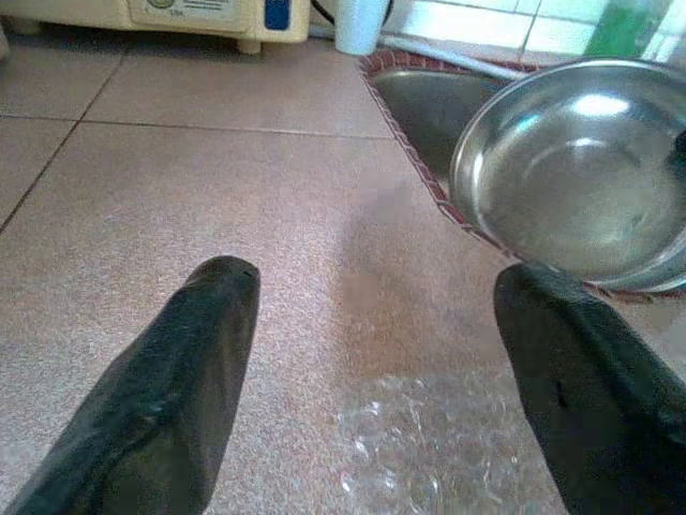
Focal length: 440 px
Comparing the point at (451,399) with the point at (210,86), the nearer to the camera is the point at (451,399).
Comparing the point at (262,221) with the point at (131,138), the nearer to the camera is the point at (262,221).
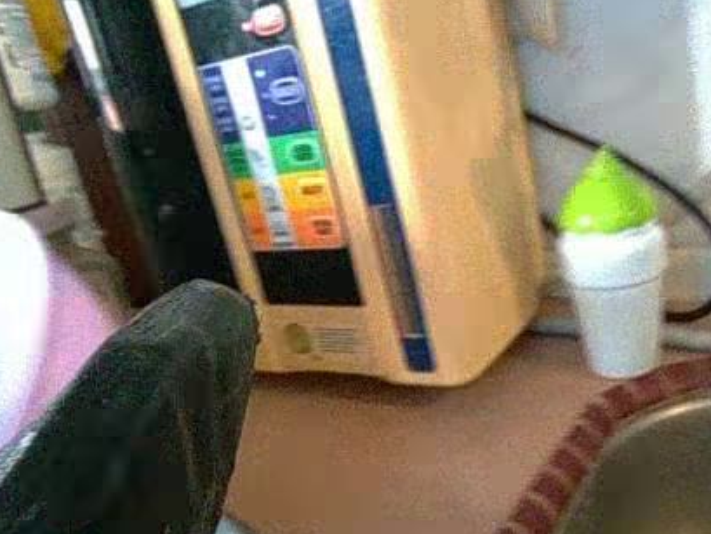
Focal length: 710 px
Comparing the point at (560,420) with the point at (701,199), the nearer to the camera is the point at (560,420).
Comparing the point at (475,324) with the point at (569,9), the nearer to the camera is the point at (475,324).
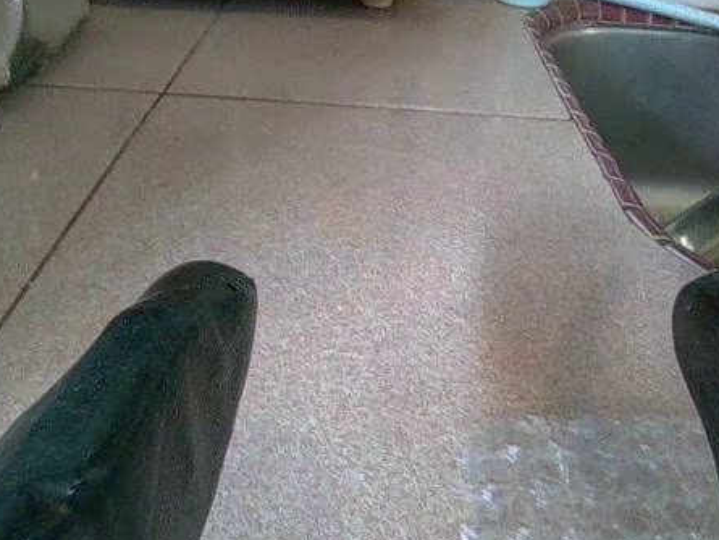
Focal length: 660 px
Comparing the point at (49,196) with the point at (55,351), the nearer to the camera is the point at (55,351).
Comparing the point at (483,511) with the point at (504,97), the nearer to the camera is the point at (483,511).
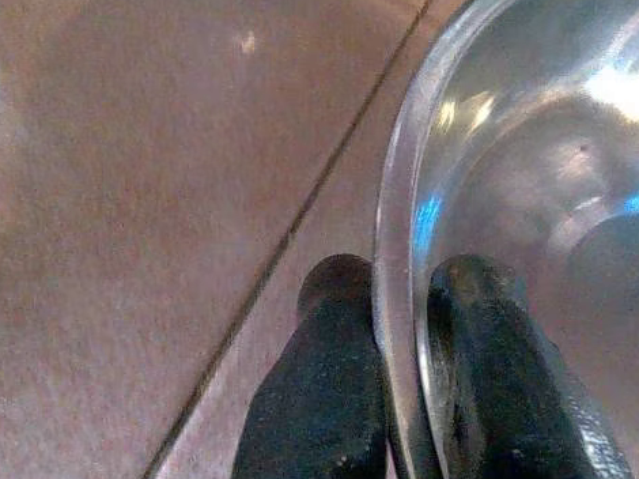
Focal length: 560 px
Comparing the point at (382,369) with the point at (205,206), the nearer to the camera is the point at (382,369).
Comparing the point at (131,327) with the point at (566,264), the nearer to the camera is the point at (131,327).
